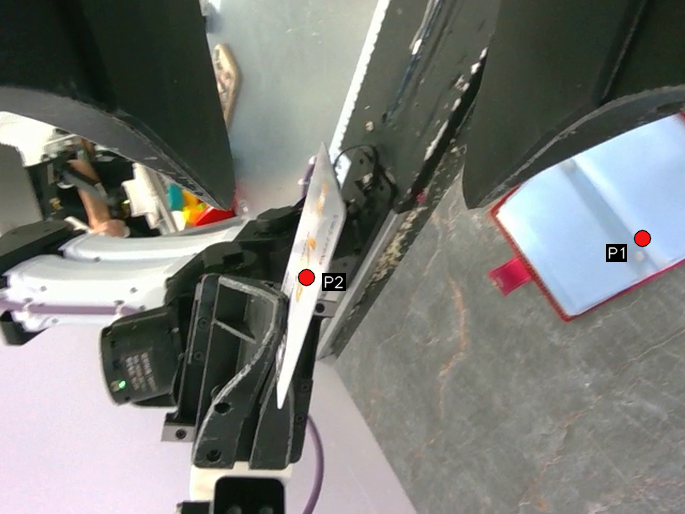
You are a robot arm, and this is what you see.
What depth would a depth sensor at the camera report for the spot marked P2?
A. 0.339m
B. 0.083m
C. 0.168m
C.
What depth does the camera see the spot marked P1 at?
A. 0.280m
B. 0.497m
A.
